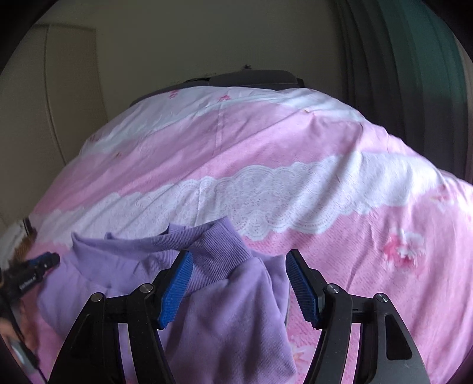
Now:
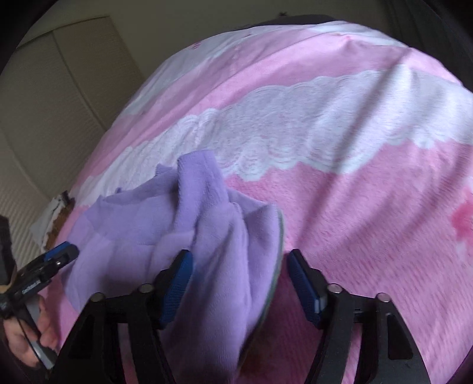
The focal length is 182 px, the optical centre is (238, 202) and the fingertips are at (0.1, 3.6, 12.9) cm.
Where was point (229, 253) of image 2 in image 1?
[262, 292]
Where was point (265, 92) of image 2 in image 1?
[256, 171]
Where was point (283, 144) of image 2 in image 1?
[276, 215]
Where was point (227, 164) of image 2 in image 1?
[237, 228]
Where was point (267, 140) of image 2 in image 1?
[265, 212]
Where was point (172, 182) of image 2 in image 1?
[189, 241]
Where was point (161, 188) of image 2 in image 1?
[176, 244]
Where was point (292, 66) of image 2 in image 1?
[272, 146]
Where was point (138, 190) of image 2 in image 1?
[144, 243]
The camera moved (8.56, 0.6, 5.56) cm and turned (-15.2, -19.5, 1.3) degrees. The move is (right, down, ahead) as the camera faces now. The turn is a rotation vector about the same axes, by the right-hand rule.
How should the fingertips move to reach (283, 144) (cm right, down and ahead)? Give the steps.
In image 1: (276, 215)
Lens distortion: small
Corrected for the turn = (276, 215) rotated by (15.2, 19.5, -1.3) degrees = (350, 162)
Shift in x = 350 − 283 = 67 px
Pixels from centre = 350 − 238 = 112 px
Depth = (focal length × move right − pixels from centre × move ahead) ÷ shift = (182 × 8.56 − 112 × 5.56) ÷ 67 = (1557.92 − 622.72) ÷ 67 = 935.2 ÷ 67 = 14.0 cm
Right of the camera ≈ 3.7 cm
Down from the camera ≈ -4.7 cm
Offset = (right, down, depth) − fingertips = (3.7, -4.7, 14.0) − (0.1, 3.6, 12.9) = (3.6, -8.3, 1.1) cm
Between the fingers? no
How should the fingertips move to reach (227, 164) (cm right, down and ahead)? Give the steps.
In image 1: (237, 228)
Lens distortion: small
Corrected for the turn = (237, 228) rotated by (15.2, 19.5, -1.3) degrees = (302, 178)
Shift in x = 302 − 227 = 75 px
Pixels from centre = 302 − 238 = 64 px
Depth = (focal length × move right − pixels from centre × move ahead) ÷ shift = (182 × 8.56 − 64 × 5.56) ÷ 75 = (1557.92 − 355.84) ÷ 75 = 1202.08 ÷ 75 = 16.0 cm
Right of the camera = (x − centre x) × depth ÷ focal length = (227 − 238) × 16.0 ÷ 182 = -1.0 cm
Down from the camera = (y − centre y) × depth ÷ focal length = (164 − 202) × 16.0 ÷ 182 = -3.3 cm
Offset = (right, down, depth) − fingertips = (-1.0, -3.3, 16.0) − (0.1, 3.6, 12.9) = (-1.1, -6.9, 3.1) cm
Between the fingers? no
